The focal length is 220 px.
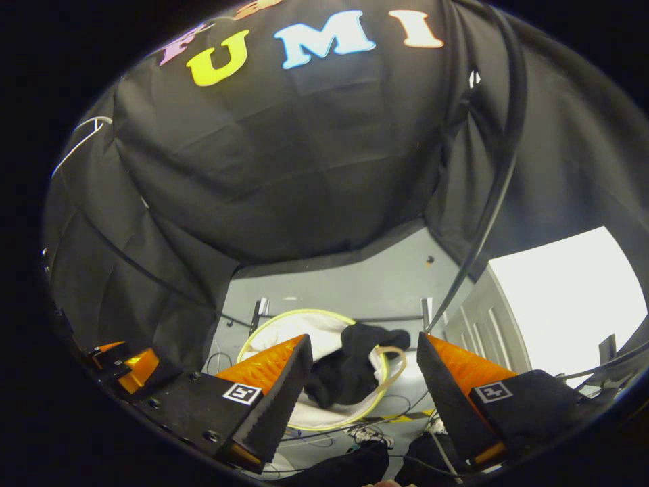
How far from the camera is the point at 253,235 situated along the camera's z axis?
121.7 cm

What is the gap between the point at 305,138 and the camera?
0.827m

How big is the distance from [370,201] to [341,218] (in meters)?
0.186

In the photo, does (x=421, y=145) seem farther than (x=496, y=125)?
Yes

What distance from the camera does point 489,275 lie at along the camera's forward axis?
34.2 cm

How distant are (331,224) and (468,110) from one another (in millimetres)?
965

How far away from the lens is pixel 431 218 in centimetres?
114.3

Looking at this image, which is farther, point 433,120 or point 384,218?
point 384,218

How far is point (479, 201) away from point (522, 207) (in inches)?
9.82

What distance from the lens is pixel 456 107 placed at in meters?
0.609

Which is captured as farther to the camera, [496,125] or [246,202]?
[246,202]

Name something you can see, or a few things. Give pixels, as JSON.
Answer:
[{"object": "hamper", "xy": [281, 325]}]

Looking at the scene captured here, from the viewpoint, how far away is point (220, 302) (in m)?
1.235

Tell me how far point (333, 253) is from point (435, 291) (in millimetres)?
670

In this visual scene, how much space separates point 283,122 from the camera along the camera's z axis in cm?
76.2

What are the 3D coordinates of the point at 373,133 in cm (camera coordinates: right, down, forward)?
(18.8, -53.7, 80.4)

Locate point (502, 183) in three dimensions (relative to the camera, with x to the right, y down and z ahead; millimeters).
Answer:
(185, -76, 165)

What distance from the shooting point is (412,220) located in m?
1.245
